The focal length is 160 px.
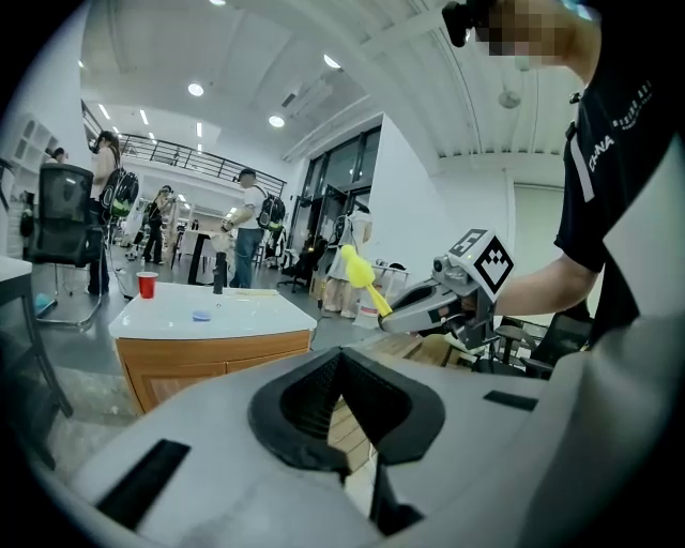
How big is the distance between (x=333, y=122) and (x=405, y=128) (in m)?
3.574

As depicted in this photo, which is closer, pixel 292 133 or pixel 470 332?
pixel 470 332

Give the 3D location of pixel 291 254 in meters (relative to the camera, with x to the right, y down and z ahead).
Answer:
(-0.921, -0.315, 2.959)

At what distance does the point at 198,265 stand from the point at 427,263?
3214 mm

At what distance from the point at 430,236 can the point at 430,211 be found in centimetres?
40.9

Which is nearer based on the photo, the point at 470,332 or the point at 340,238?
the point at 470,332

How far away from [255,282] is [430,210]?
3345 millimetres

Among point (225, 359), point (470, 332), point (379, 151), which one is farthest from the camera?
point (379, 151)

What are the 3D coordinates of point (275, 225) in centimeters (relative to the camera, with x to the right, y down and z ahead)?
(-76.9, -54.1, 180.1)

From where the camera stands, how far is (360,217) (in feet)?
7.294

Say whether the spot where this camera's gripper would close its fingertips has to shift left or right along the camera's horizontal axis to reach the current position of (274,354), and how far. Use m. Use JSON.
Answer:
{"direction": "left", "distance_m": 0.226}

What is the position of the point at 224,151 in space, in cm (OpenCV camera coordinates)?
(-407.9, -419.8, 415.3)

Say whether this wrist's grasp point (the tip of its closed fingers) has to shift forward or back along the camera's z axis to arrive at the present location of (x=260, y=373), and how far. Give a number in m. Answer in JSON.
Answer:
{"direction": "back", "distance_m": 0.039}

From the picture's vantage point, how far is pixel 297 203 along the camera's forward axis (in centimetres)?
501.0

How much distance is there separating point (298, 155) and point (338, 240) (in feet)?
18.071

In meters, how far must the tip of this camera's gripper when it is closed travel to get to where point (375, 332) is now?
1.940

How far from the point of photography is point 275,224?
1.798m

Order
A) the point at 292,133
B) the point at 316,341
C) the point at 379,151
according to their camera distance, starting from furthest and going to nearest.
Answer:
1. the point at 292,133
2. the point at 379,151
3. the point at 316,341

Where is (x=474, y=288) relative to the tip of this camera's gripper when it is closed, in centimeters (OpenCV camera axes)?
(15.0, -3.3, 4.9)

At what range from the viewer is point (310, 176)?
5.463 metres

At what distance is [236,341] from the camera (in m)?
0.387

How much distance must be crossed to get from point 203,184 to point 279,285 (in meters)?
4.680

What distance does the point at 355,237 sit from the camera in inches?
87.85

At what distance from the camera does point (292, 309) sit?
0.667 m

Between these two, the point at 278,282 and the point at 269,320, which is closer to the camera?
the point at 269,320

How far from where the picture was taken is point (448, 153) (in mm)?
1935

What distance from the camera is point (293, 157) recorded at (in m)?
5.587
